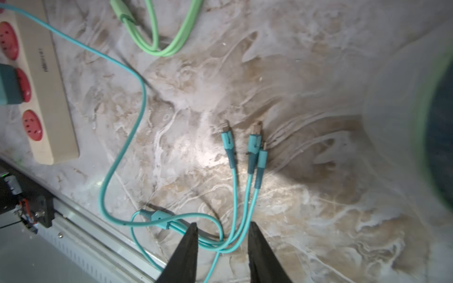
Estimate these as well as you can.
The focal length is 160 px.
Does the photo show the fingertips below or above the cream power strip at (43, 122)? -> below
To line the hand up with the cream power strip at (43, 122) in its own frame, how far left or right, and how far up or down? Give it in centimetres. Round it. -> left: 22 centimetres; up: 2 centimetres
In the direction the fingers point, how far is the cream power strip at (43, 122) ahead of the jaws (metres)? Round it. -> 0.11 metres
